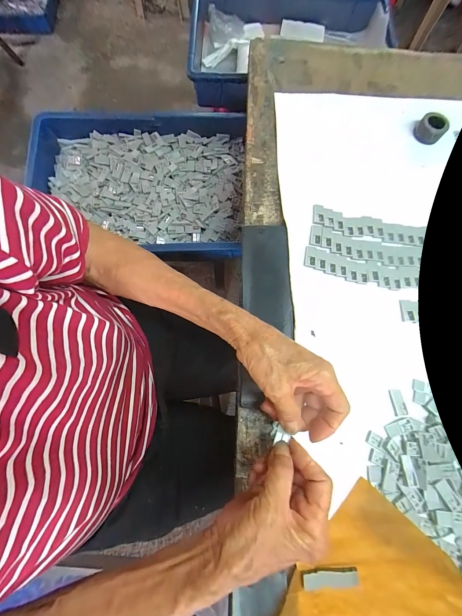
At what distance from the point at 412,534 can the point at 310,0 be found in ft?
3.43

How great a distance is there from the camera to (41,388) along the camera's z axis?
187 mm

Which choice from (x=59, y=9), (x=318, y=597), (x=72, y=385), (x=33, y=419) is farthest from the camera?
(x=59, y=9)

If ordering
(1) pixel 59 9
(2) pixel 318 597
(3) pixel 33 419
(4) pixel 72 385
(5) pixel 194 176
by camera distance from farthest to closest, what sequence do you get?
1. (1) pixel 59 9
2. (5) pixel 194 176
3. (2) pixel 318 597
4. (4) pixel 72 385
5. (3) pixel 33 419

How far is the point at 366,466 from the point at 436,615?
0.14 meters

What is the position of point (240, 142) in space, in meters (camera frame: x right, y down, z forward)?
(0.019, -0.346, 0.529)

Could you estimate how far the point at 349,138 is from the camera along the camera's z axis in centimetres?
42.6

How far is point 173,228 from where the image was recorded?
0.46 meters

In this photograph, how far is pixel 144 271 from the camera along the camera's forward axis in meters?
0.25

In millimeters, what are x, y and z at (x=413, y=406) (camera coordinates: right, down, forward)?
(203, 109, 284)

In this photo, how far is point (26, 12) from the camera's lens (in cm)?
168.2

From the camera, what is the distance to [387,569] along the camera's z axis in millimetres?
248

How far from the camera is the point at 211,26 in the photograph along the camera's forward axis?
614mm

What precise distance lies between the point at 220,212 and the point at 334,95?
0.810 ft

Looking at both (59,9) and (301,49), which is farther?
(59,9)

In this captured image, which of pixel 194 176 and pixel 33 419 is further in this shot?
pixel 194 176

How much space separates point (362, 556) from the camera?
0.25m

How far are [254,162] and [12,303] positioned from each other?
325mm

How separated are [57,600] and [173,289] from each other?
28.3cm

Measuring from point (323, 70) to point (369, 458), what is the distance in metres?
0.55

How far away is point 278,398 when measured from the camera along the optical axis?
20.3 centimetres

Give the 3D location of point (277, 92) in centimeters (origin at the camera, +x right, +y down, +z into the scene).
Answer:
(7.0, -32.5, 38.2)
